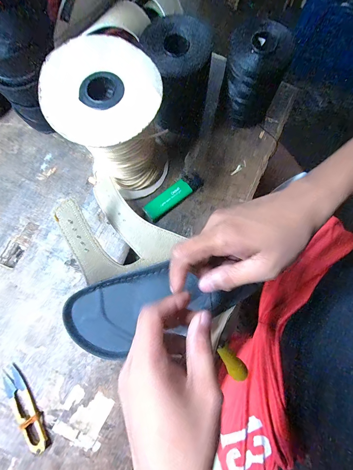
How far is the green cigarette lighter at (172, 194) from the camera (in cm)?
33.4
